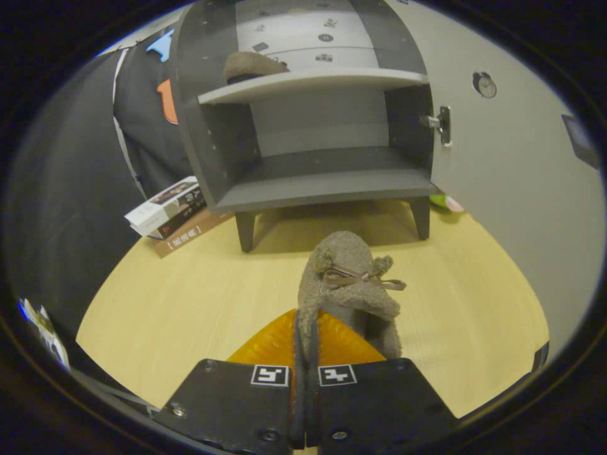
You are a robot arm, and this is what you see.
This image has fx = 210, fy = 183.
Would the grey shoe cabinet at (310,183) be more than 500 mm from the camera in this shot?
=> No.
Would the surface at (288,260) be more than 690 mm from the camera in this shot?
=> No.
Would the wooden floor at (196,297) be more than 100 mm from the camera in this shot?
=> Yes.
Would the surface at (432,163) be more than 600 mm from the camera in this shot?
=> No.
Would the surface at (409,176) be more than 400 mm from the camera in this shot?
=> No.
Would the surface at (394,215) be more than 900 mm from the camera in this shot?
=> No.
